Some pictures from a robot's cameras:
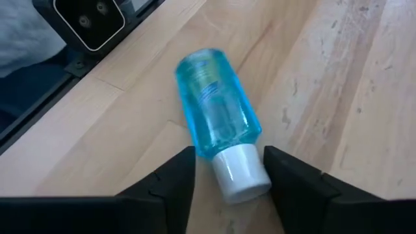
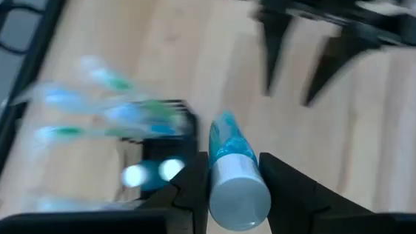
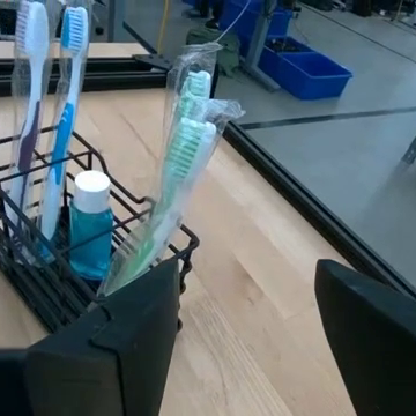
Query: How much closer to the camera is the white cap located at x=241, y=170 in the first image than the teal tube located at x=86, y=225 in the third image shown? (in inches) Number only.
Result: 6.4
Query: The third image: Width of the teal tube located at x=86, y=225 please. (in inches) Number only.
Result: 1.2
